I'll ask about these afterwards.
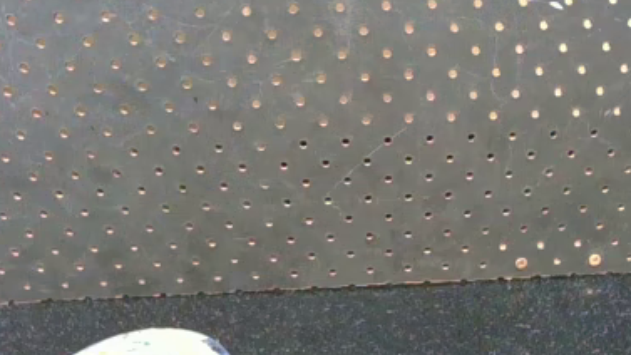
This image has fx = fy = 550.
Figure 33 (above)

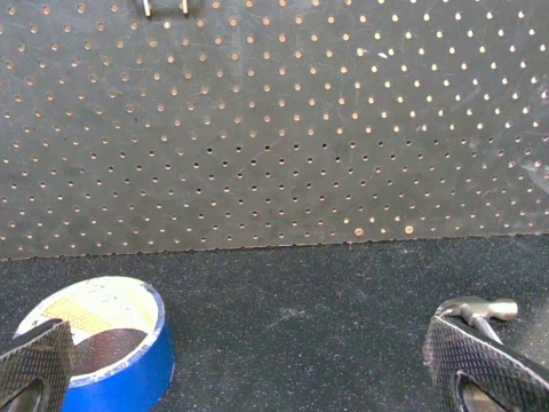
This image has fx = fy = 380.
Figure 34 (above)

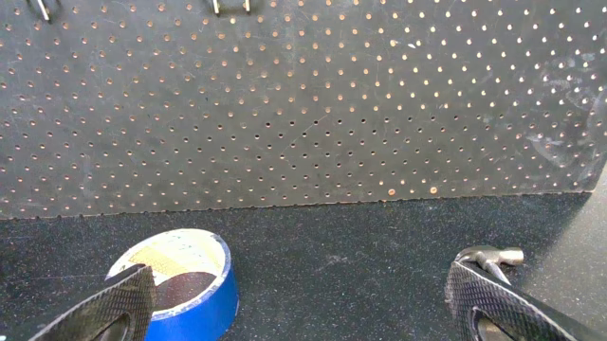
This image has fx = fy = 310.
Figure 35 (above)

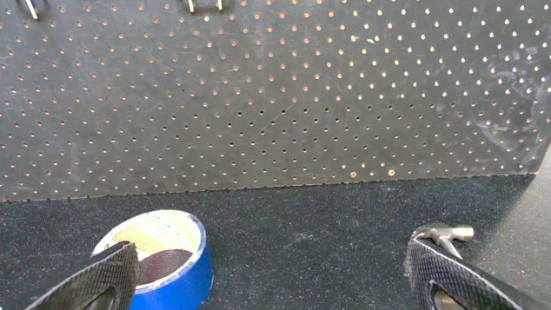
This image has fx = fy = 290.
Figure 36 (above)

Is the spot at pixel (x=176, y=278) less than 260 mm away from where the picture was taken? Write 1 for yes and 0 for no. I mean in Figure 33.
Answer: 0
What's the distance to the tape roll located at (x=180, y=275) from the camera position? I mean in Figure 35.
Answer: 292 mm.
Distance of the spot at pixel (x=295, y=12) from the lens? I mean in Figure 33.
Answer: 307 mm.
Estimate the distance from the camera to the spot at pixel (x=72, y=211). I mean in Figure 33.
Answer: 364 mm.
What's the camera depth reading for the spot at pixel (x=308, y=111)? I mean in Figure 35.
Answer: 321 mm.
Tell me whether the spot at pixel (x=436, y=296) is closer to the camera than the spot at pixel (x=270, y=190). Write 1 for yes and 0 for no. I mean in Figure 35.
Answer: 1
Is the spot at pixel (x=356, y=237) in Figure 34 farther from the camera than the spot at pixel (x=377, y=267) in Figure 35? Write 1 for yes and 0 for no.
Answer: 1
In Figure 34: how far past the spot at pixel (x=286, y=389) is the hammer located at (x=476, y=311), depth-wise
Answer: 49 mm.
